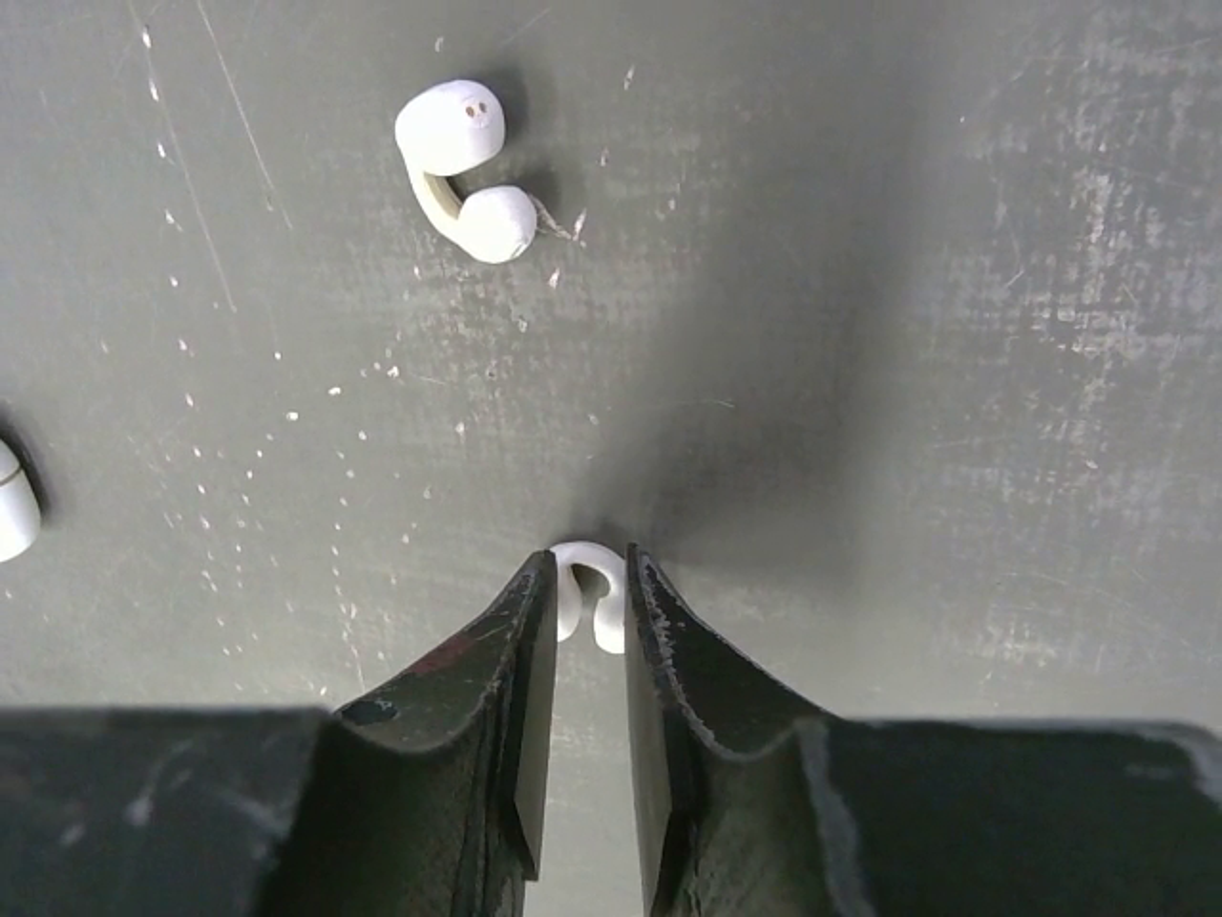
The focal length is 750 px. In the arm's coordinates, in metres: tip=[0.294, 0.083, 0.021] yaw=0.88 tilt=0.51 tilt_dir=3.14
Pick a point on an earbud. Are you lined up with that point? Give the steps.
Earbud: at (451, 128)
Spot straight below the gripper: (603, 548)
Gap right in the picture ≈ -0.019 m
Gap up in the picture ≈ 0.080 m
Picture right, in the arm's axes = (cos(yaw), sin(yaw)) = (cos(0.88), sin(0.88)) = (0.637, 0.771)
Picture up, in the arm's axes = (-sin(yaw), cos(yaw)) = (-0.771, 0.637)
Move = gap right * picture right + gap up * picture up = -0.019 * (0.637, 0.771) + 0.080 * (-0.771, 0.637) = (-0.074, 0.036) m
Target = tip + move = (0.294, 0.083) + (-0.074, 0.036) = (0.220, 0.119) m
Length of the move = sqrt((-0.074)^2 + 0.036^2) = 0.082 m
Lined up (within 0.02 m)? 0.082 >= 0.02, so no
